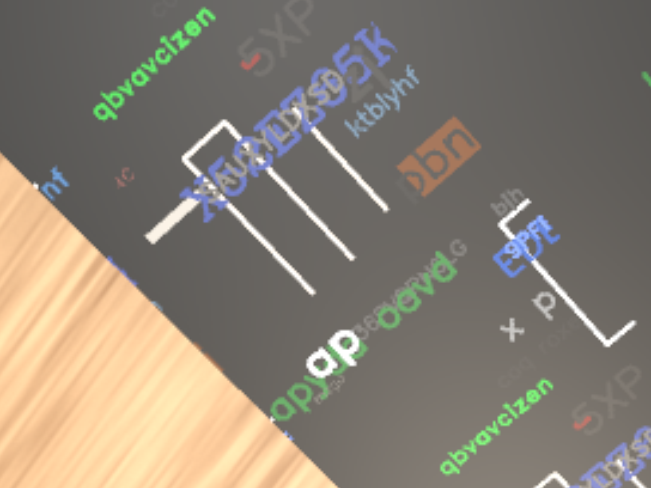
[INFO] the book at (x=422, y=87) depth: 202 mm
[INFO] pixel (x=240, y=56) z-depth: 199 mm
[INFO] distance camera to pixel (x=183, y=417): 229 mm
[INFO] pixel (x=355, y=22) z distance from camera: 198 mm
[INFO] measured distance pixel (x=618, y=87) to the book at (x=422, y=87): 37 mm
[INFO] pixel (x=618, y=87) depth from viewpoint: 205 mm
